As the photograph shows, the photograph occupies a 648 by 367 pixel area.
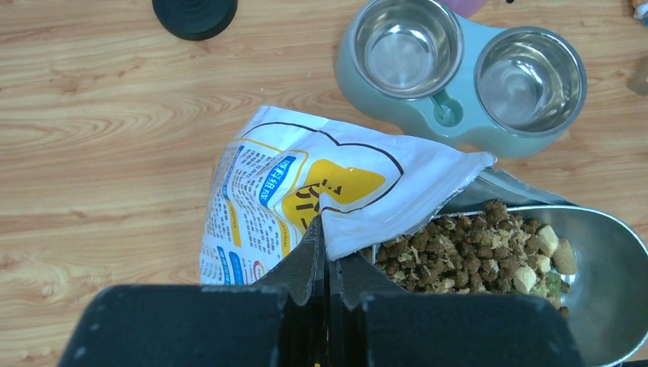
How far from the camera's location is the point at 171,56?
43.3cm

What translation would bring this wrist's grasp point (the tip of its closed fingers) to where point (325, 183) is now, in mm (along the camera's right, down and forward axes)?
(0, -19, 3)

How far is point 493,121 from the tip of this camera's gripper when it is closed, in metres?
0.309

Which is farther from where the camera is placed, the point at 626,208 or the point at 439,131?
the point at 626,208

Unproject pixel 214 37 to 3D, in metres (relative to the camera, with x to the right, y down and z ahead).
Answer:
(-0.153, -0.199, 0.436)

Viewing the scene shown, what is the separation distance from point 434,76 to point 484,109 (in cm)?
7.2

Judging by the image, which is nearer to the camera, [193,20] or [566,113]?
[566,113]

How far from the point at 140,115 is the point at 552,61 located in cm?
52.3

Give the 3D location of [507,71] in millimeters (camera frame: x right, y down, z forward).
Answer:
(228, -149, 422)

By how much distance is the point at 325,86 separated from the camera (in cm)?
43.3

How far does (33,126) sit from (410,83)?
49.0 centimetres

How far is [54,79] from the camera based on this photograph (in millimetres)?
429

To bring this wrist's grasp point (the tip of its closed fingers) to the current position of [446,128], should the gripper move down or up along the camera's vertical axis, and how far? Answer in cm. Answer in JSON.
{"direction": "up", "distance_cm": 8.4}

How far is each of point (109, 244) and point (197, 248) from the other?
0.369ft

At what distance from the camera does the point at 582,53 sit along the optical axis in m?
0.439

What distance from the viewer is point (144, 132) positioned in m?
0.426

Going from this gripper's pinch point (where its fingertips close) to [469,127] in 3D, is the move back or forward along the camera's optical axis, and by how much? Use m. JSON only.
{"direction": "forward", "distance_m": 0.228}

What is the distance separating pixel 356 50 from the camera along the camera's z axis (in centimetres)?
38.6

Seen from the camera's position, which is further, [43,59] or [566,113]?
[43,59]

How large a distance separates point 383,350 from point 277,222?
0.132m

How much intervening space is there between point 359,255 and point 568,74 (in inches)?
16.92

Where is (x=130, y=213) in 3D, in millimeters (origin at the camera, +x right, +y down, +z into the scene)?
(-255, 34, 418)

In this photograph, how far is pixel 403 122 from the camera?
41.2cm

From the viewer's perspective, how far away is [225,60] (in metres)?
0.433

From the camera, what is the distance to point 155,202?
0.420m
